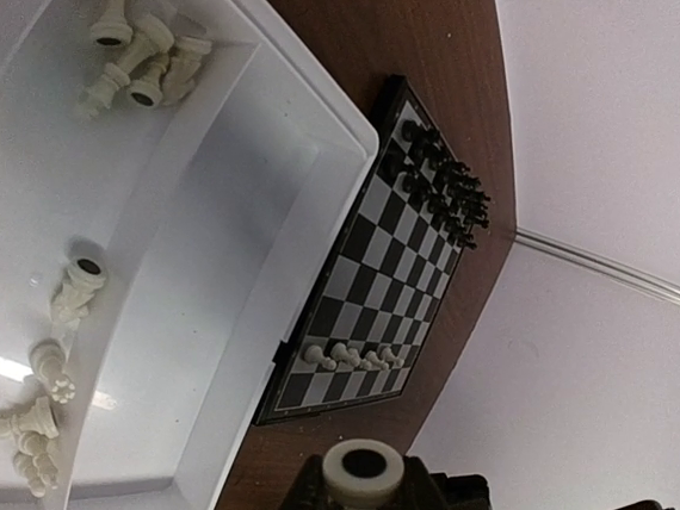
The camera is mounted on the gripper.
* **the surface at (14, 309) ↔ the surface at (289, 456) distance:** 11.8 in
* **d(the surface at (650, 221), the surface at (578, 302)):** 10.6 in
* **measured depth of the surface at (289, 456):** 14.1 in
